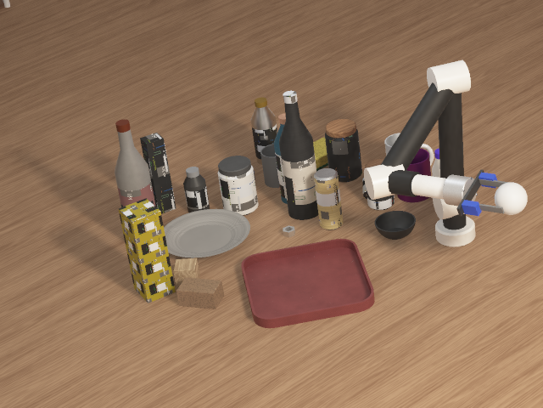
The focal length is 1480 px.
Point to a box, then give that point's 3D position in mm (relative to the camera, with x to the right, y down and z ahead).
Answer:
(147,250), at (-260, 97, 3092)

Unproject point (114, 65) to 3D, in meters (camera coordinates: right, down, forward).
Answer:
(-0.450, -0.399, 4.252)

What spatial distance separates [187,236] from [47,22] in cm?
148.0

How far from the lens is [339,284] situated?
3.114m

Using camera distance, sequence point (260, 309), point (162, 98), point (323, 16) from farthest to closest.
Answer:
point (323, 16) → point (162, 98) → point (260, 309)

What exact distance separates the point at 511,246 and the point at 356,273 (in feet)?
1.104

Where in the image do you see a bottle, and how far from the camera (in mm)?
(263, 127), 3563 mm

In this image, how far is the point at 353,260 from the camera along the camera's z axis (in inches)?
125.52

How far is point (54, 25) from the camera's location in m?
4.566

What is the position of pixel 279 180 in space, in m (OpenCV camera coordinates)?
(0.019, -0.054, 3.425)

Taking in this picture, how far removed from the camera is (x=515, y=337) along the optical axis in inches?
113.40

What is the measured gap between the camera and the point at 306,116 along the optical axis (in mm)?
3820

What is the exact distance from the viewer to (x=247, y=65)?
4.134 metres

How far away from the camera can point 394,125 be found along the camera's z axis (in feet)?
12.187

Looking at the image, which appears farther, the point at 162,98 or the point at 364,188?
the point at 162,98

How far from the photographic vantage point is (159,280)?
3138mm

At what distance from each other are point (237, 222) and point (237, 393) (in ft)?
2.049

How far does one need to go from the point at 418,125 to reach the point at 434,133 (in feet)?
2.286

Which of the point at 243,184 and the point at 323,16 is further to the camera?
the point at 323,16
